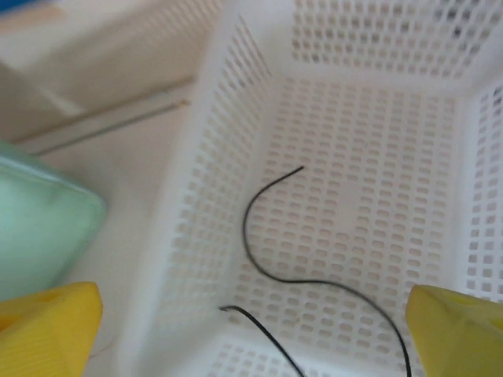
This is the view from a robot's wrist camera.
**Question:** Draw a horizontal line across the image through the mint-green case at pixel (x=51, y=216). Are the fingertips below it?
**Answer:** Yes.

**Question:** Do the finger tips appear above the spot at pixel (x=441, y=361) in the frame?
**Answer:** Yes.

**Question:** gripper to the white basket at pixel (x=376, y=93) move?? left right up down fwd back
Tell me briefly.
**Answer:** Go 123 mm right, 18 mm up and 251 mm forward.

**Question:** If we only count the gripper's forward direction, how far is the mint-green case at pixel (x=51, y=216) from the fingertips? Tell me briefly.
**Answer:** About 145 mm.

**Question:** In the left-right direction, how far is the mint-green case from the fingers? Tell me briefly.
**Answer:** For the mint-green case: 167 mm left.

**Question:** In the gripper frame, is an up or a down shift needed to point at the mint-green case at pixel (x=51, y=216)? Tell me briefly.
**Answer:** Move down.

